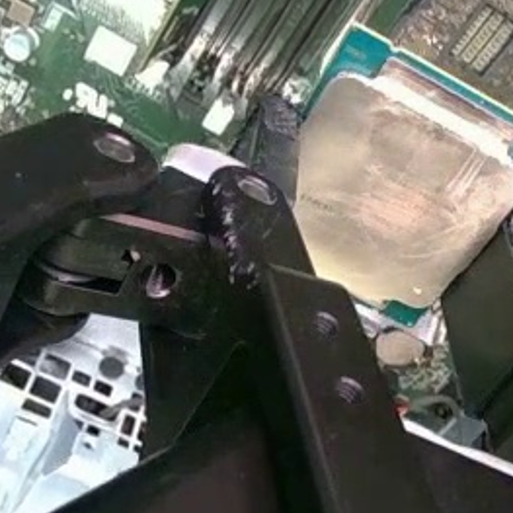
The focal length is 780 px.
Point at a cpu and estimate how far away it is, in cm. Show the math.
Location: (410, 194)
Edge pixels: (302, 123), (491, 237)
Span in the image = √((491 - 302)² + (237 - 123)²) = 221 px
True span ≈ 4.2 cm
Distance from the camera = focal length × true span / span in the image = 780 × 4.2 / 221 = 14.8 cm
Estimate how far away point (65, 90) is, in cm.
25.1
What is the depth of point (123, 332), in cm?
32.7
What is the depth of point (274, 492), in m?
0.071
